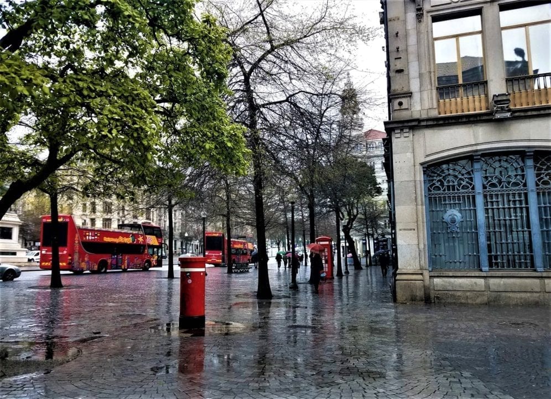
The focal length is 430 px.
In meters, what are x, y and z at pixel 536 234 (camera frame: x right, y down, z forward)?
(7.23, 0.96, 11.80)

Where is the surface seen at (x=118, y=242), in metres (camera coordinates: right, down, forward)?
(-12.52, 3.42, 33.97)

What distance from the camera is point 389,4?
44.2ft

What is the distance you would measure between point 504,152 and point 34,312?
13.9 meters

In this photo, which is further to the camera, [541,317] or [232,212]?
[232,212]

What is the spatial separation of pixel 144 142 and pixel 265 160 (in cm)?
689

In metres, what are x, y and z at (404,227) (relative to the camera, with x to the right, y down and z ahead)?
(3.83, 0.83, 12.60)

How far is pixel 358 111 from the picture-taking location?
15.4m

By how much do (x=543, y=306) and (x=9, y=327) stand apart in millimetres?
13120

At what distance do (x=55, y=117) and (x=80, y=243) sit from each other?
24579 mm

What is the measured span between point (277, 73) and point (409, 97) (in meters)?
4.21

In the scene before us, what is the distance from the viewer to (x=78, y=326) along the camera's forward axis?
9.35m

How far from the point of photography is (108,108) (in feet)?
21.3

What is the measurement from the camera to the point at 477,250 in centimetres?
1230

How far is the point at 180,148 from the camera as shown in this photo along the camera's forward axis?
354 inches

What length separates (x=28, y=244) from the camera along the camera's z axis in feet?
243

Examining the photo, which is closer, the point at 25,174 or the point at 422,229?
the point at 25,174

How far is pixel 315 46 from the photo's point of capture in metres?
13.7

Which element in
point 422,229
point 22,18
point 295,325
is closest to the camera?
point 22,18

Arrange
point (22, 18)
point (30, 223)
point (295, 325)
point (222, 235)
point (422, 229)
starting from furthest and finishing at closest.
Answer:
point (30, 223), point (222, 235), point (422, 229), point (295, 325), point (22, 18)

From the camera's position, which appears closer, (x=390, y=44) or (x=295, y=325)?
(x=295, y=325)

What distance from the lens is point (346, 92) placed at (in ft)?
48.9

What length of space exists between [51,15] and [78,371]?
5.18 metres
